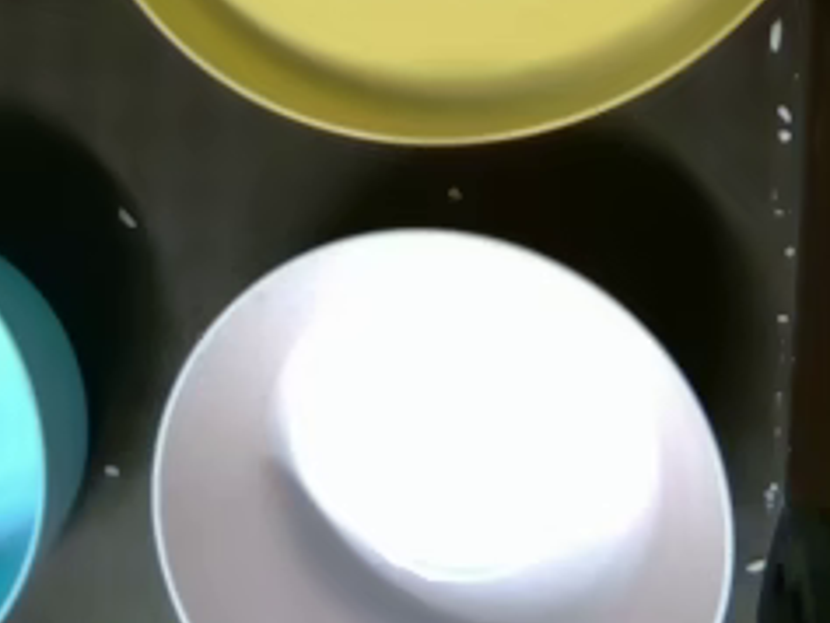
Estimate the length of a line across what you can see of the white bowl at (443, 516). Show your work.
Physical span ~ 12.3 cm
Opposite edges: (155, 519), (730, 519)
Apparent span = 730 - 155 = 575 px
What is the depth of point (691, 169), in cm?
25.9
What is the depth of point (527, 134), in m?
0.252
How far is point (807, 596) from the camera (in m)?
0.096
